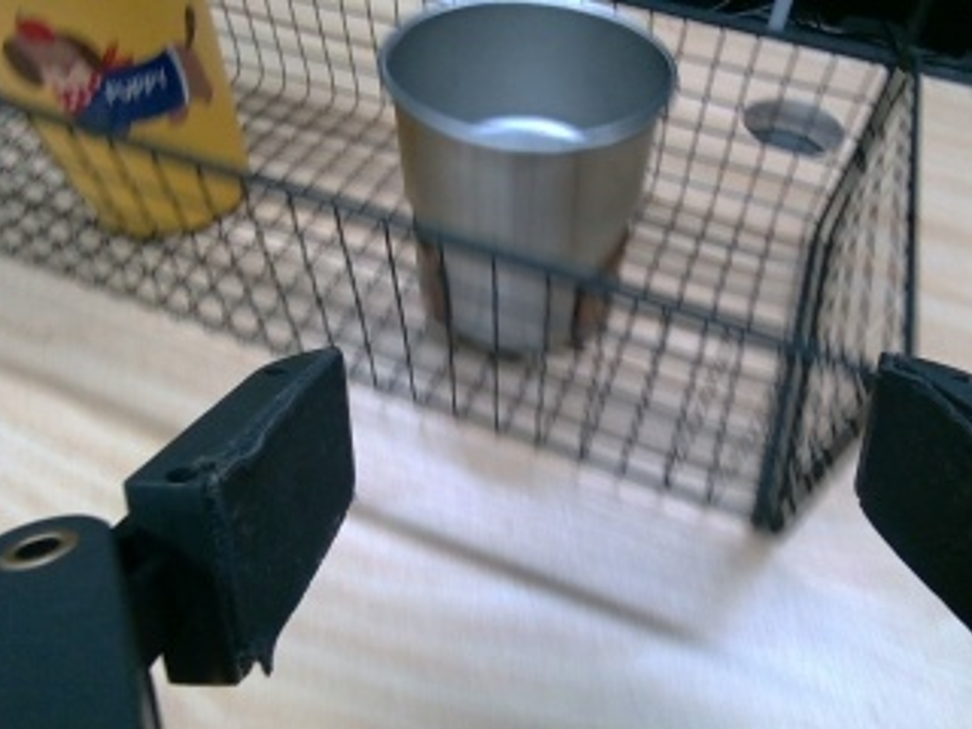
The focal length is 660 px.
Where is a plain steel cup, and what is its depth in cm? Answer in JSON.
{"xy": [527, 83], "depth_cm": 22.6}
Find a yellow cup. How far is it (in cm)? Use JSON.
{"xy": [107, 62], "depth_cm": 19.4}
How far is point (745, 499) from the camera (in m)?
0.194
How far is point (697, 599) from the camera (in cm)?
17.5
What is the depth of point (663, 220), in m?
0.271
